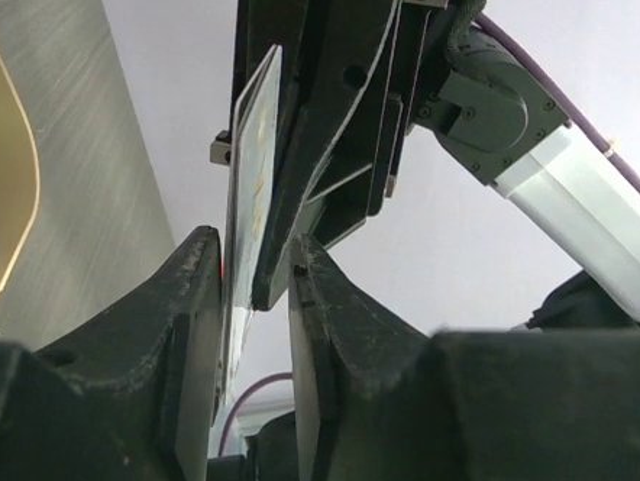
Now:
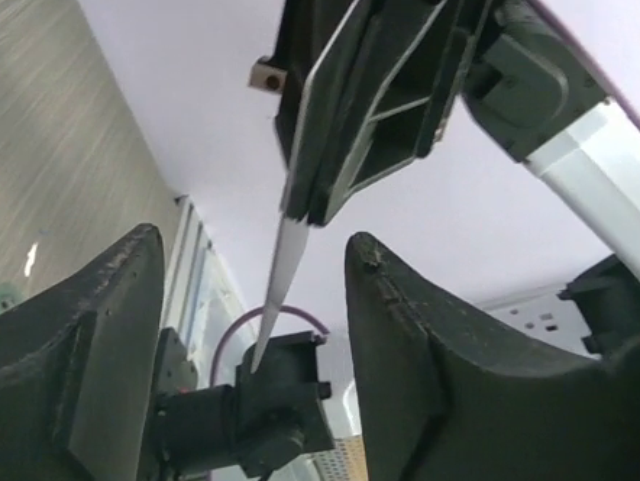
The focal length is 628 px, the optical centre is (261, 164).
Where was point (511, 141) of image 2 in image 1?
moved
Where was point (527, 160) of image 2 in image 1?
moved
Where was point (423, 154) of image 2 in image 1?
moved
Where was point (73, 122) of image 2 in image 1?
[117, 191]
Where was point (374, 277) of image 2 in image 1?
on the gripper
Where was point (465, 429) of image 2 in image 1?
on the gripper
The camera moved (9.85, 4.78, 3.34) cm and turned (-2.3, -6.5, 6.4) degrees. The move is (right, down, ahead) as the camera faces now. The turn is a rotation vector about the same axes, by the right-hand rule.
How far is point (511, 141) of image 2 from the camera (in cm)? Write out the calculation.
In image 1: it moved, so can't triangulate
Estimated depth ≈ 32.6 cm
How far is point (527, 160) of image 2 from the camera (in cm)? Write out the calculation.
In image 1: it moved, so can't triangulate
Estimated depth ≈ 33.5 cm
